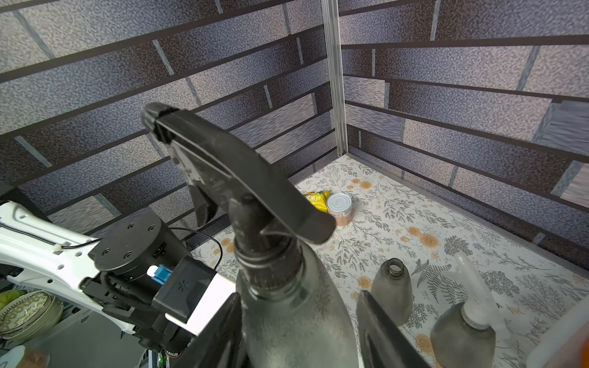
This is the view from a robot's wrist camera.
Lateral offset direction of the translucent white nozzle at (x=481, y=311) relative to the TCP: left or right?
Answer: right
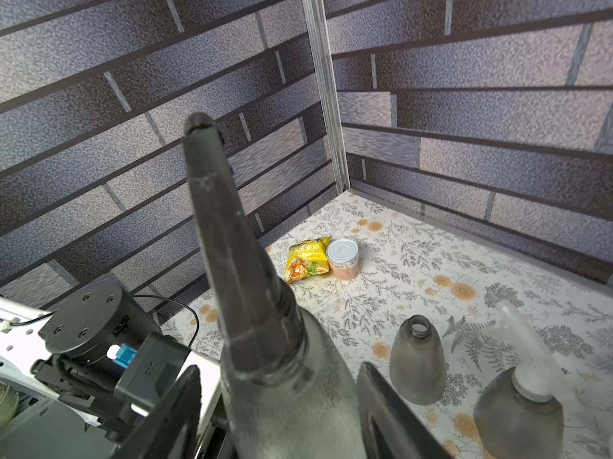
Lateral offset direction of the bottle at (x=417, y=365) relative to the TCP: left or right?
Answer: right
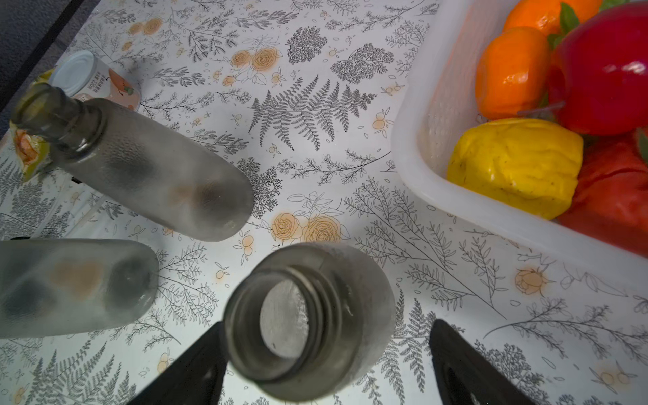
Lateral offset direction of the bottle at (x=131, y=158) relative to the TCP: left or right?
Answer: left
